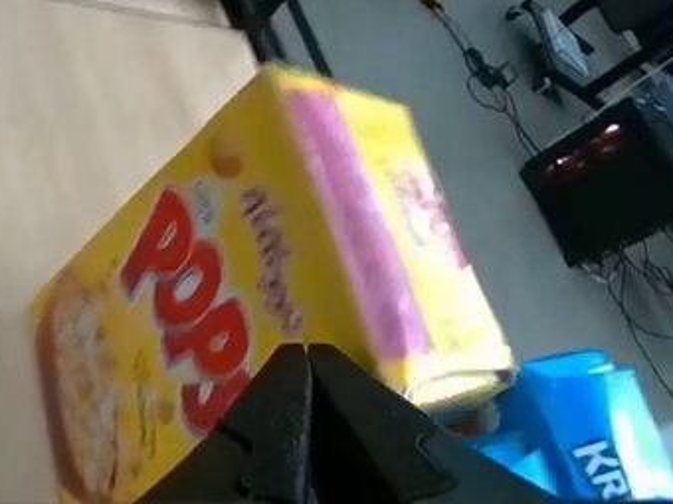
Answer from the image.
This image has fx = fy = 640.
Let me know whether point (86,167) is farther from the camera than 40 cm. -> Nope
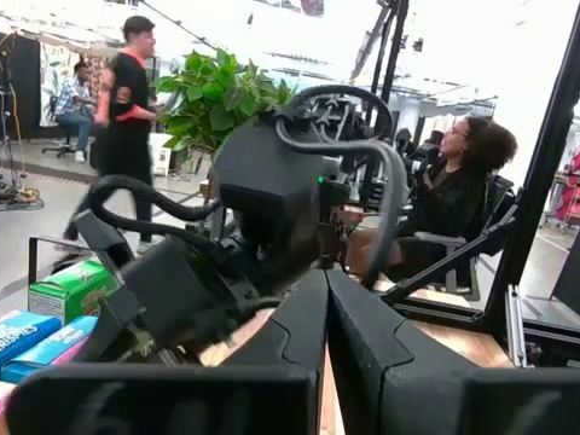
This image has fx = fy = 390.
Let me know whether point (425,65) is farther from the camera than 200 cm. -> Yep
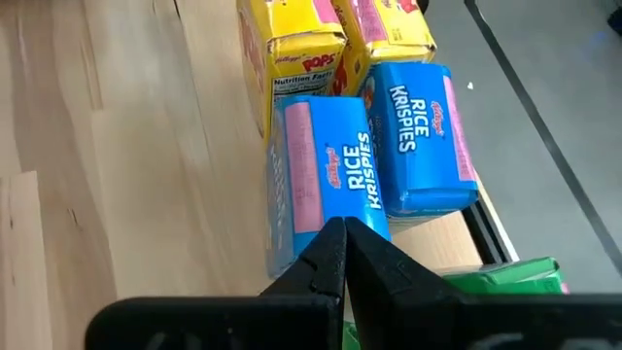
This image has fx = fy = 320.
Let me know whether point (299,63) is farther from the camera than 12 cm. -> Yep
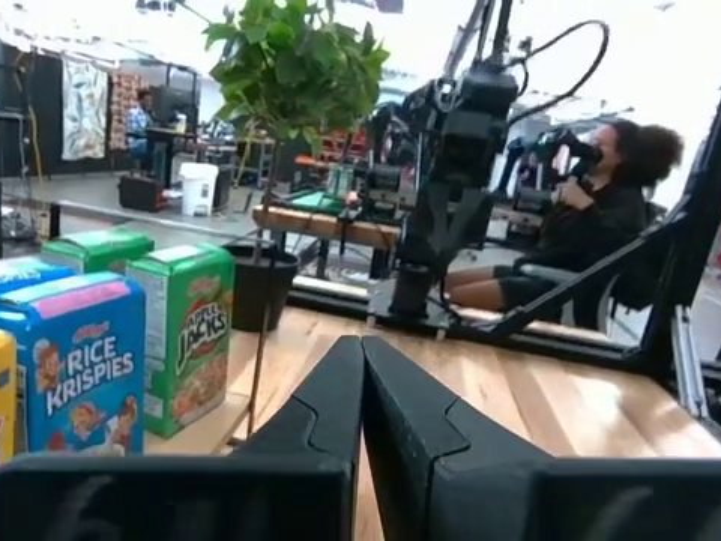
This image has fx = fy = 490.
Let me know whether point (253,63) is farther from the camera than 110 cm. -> Nope
